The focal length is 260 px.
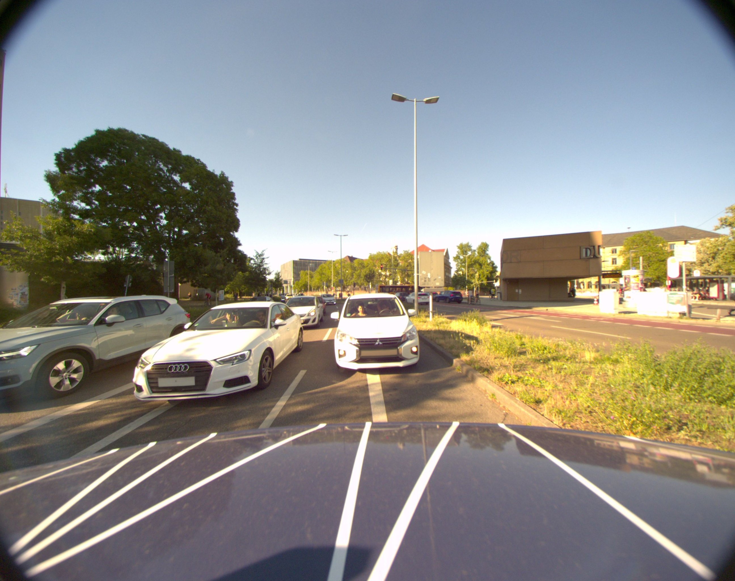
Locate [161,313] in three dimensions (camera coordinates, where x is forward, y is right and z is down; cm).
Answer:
(663, -533, 50)

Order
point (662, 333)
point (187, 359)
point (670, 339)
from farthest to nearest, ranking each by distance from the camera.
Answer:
point (662, 333), point (670, 339), point (187, 359)

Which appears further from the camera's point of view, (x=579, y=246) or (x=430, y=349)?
(x=579, y=246)

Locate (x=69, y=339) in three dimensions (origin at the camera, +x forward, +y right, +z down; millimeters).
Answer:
(4425, -5127, 791)

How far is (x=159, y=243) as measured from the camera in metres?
26.0

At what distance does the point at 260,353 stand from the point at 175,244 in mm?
29441

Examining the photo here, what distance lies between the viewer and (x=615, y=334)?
9.14 m

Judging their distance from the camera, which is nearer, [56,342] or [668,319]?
[56,342]

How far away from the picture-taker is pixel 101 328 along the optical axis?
4.88 m

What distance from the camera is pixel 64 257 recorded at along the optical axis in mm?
9299

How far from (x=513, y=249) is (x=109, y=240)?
34110mm

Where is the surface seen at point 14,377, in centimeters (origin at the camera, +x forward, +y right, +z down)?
(366, -502, 119)

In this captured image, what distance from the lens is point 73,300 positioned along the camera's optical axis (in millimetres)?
27533

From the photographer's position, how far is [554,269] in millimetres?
28525

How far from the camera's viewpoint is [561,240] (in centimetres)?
2822

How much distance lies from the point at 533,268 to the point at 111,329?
34.2 meters

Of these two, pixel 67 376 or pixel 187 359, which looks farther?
pixel 67 376

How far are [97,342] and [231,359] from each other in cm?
323

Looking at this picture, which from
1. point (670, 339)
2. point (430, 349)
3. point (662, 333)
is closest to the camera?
point (430, 349)

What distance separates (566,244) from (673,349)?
25.7 m

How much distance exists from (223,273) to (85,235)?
11.9m

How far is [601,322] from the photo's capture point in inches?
479

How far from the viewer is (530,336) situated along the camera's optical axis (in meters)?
9.49
